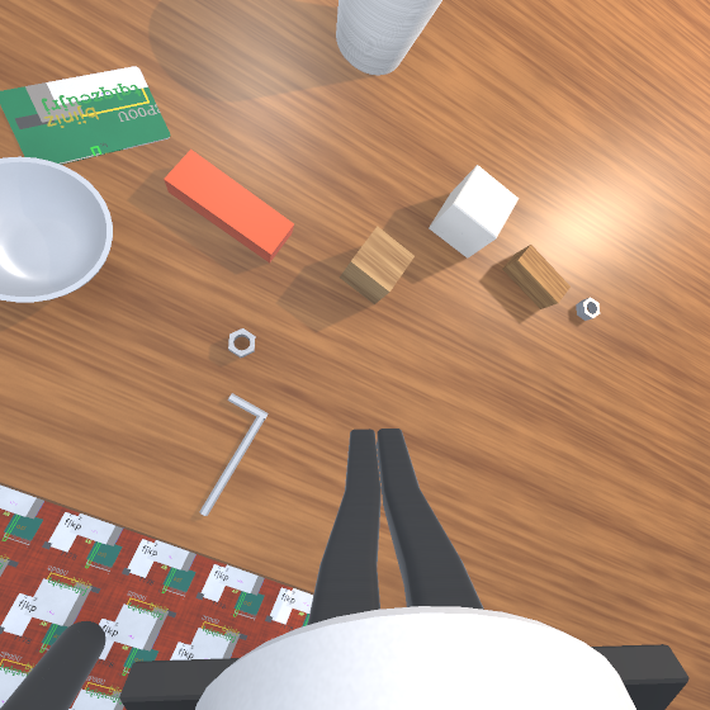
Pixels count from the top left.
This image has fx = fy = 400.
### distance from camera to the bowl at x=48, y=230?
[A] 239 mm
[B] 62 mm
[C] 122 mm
[A]

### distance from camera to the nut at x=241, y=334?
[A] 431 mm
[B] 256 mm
[B]

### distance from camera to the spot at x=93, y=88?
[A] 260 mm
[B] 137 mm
[A]

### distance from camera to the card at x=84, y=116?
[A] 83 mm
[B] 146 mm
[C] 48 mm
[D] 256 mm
[D]

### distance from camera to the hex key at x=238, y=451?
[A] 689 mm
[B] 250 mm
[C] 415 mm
[B]

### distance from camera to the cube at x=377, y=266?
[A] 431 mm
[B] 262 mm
[B]

